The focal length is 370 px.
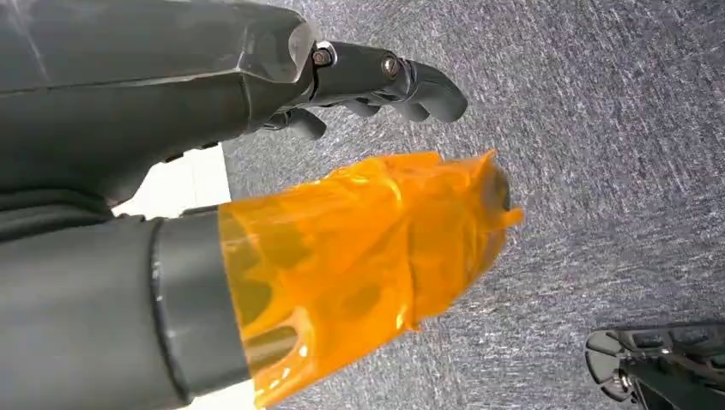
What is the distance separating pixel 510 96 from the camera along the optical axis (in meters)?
0.59

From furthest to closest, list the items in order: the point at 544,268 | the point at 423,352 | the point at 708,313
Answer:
the point at 423,352 > the point at 544,268 > the point at 708,313

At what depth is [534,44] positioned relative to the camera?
0.56 meters

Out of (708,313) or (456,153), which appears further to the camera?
(456,153)

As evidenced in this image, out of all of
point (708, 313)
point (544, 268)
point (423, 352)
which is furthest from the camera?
point (423, 352)

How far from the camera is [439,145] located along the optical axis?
693 mm

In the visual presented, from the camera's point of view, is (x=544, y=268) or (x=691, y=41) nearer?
(x=691, y=41)

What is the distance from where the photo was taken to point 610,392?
1.599 ft

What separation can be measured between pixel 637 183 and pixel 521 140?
170 millimetres

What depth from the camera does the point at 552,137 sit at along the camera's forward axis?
54.5 centimetres

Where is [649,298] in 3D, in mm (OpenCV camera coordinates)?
(372, 122, 464)

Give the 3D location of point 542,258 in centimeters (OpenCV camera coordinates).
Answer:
(27.9, 8.3, 56.2)

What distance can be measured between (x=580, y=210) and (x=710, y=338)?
0.20 meters

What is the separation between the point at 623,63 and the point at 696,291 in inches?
11.87

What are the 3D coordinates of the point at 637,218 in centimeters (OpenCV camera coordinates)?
(36.2, 1.7, 47.1)

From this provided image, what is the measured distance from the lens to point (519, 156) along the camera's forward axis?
584 mm

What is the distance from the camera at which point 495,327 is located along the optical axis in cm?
62.2

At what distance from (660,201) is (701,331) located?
6.20 inches

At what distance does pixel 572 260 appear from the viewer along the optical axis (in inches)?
20.88

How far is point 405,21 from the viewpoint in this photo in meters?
0.74

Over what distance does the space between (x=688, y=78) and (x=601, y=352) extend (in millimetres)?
366

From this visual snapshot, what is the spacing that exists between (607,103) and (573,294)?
0.902 feet

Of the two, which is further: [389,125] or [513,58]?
[389,125]
